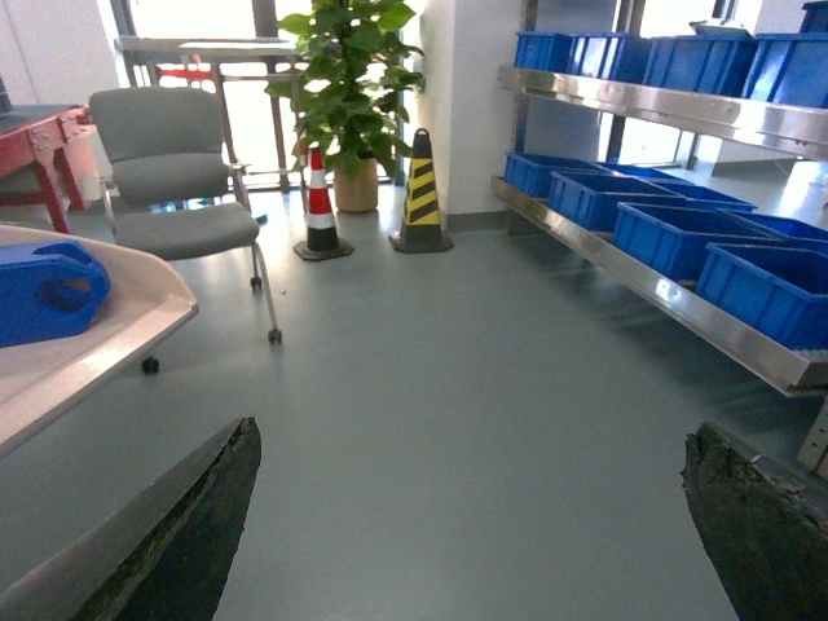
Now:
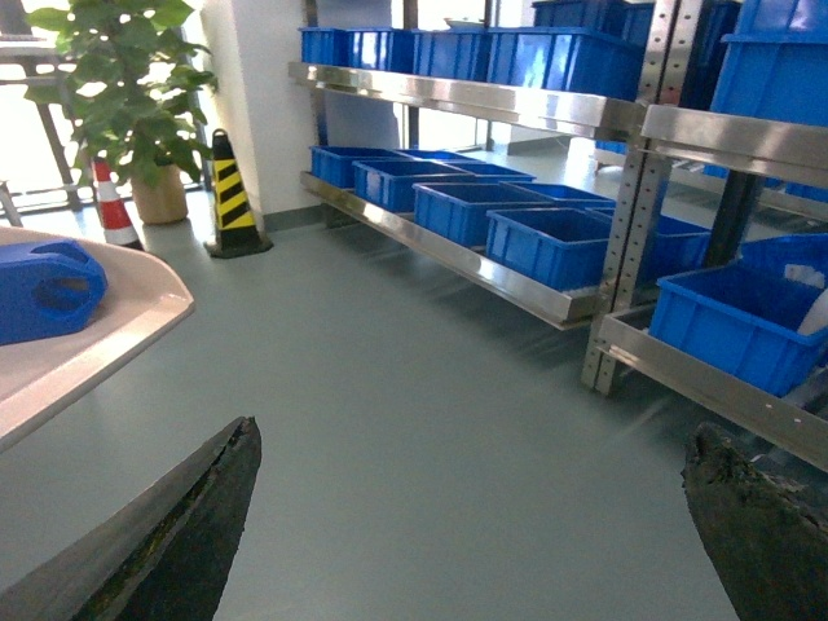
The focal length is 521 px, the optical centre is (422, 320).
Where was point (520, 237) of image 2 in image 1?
[748, 279]
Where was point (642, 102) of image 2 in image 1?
out of view
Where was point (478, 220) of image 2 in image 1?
[692, 252]
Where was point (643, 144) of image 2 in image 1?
out of view
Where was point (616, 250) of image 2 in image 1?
out of view
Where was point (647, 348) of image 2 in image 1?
out of view
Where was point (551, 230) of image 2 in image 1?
[780, 273]
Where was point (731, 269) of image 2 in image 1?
out of view
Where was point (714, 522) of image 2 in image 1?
on the gripper
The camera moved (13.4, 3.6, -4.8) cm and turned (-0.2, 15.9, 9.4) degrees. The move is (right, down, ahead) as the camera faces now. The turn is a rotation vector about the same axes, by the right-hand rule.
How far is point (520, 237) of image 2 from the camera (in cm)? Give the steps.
In image 1: (748, 279)
Lens distortion: small
Corrected for the turn = (748, 279) rotated by (0.2, -15.9, -9.4) degrees = (564, 246)
Disparity in x = 564 - 520 = 44 px
Pixels from centre = 564 - 422 = 142 px
Depth = (focal length * move right - pixels from centre * move ahead) / disparity = (521 * 13.4 - 142 * (-4.8)) / 44 = (6981.4 - (-681.6)) / 44 = 7663 / 44 = 174.2 cm
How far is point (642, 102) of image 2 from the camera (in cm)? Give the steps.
In image 1: out of view, so can't triangulate
Estimated depth: about 133.1 cm
